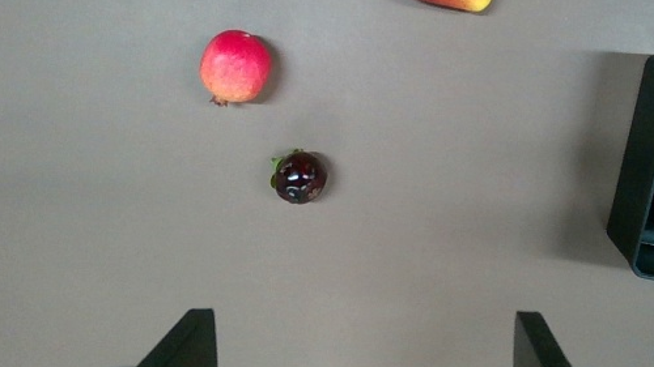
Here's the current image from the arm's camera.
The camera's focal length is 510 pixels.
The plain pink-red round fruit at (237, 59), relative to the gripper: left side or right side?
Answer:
left
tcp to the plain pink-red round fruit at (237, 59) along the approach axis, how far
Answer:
38.4 centimetres
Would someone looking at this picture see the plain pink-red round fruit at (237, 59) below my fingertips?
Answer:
no
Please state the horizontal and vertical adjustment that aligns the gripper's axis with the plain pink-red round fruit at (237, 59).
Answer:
15.9 centimetres left, then 12.2 centimetres up
